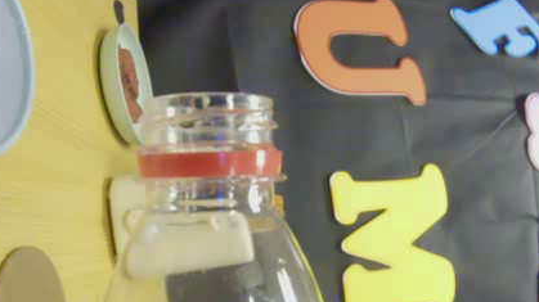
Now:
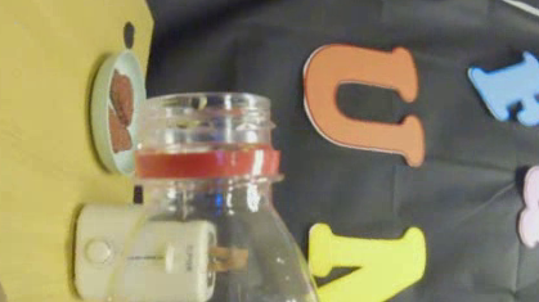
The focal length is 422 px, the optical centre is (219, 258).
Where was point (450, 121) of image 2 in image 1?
[444, 60]
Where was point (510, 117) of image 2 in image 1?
[498, 51]
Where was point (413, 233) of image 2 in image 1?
[430, 169]
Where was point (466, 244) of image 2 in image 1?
[482, 175]
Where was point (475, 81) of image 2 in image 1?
[459, 21]
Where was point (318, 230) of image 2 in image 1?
[338, 178]
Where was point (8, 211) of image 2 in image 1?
[45, 184]
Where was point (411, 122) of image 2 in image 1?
[407, 64]
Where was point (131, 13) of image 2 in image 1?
out of view
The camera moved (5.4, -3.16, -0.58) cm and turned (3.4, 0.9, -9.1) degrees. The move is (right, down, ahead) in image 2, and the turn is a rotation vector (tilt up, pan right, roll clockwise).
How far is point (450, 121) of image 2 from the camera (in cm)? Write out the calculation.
Match in image 1: (444, 60)
Lens distortion: too large to triangulate
Estimated depth: about 86.7 cm
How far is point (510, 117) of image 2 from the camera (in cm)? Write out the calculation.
Match in image 1: (498, 51)
Lens distortion: too large to triangulate
Estimated depth: about 88.9 cm
